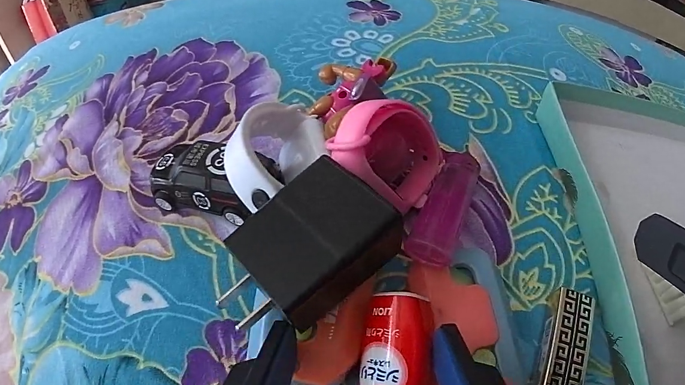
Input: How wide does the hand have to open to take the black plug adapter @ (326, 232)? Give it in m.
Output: 0.050 meters
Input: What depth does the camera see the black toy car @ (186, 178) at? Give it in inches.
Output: 6.2 inches
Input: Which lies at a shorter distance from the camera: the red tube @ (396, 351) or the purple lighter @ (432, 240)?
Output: the red tube
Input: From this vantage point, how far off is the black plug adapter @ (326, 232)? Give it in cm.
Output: 11.9 centimeters
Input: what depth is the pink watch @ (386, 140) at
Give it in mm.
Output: 164 millimeters
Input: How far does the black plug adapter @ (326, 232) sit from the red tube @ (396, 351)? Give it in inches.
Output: 1.8 inches
